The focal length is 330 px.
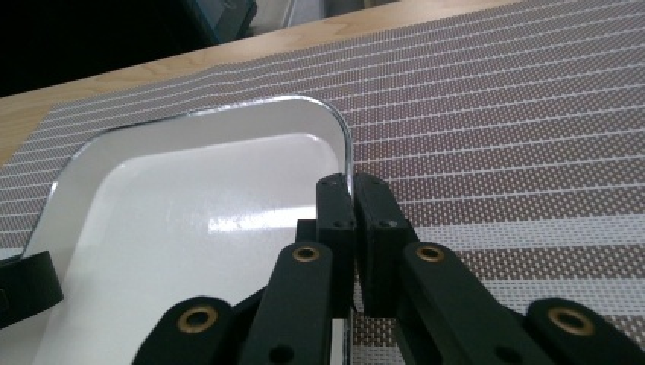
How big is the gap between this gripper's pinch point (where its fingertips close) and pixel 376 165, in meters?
0.055

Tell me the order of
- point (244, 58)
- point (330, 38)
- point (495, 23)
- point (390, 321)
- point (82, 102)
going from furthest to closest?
point (82, 102)
point (244, 58)
point (330, 38)
point (495, 23)
point (390, 321)

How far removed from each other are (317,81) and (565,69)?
135 mm

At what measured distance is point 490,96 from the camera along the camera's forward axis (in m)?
0.166

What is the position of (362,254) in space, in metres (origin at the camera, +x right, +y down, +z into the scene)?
(0.010, 0.018, 0.080)

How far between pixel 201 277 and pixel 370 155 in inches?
3.85

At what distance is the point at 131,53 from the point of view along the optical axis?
111.6 cm

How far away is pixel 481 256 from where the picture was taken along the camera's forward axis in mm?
122

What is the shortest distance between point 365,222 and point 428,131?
0.100 meters

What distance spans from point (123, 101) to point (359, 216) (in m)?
0.276

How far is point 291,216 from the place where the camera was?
0.491ft

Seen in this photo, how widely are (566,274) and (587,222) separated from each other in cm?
2.2

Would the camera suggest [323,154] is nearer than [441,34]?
Yes

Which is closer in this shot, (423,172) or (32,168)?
(423,172)

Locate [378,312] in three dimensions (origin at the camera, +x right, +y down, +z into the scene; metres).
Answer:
(0.013, 0.031, 0.078)

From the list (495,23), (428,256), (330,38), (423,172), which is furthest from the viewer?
(330,38)

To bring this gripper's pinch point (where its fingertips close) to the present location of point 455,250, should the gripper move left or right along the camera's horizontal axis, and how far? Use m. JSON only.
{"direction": "right", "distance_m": 0.042}

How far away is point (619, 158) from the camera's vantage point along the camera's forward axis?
0.128m

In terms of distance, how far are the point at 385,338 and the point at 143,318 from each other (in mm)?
105

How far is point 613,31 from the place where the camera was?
0.167m

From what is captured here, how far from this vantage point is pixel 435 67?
7.49 inches

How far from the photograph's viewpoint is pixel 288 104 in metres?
0.167

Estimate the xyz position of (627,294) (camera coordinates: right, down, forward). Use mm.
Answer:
(96, 35, 103)

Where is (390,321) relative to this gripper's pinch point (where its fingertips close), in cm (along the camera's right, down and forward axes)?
(1.4, 4.0, -0.3)

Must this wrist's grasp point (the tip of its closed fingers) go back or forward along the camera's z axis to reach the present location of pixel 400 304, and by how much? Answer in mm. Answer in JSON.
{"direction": "back", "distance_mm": 38}

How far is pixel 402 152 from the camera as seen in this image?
6.35 inches

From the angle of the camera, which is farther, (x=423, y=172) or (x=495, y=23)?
(x=495, y=23)
